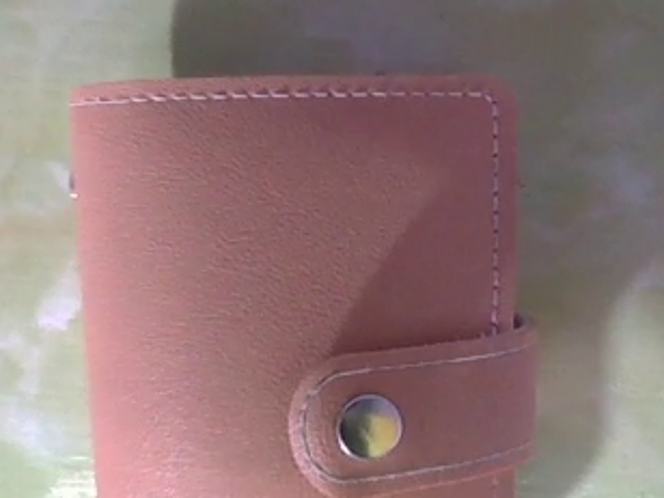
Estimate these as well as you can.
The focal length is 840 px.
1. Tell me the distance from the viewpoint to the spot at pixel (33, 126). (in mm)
160
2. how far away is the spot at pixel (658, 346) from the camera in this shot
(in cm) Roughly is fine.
15
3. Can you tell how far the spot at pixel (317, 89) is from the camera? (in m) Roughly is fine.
0.12
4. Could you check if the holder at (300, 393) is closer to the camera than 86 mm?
No.
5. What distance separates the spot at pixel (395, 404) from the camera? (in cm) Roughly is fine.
13
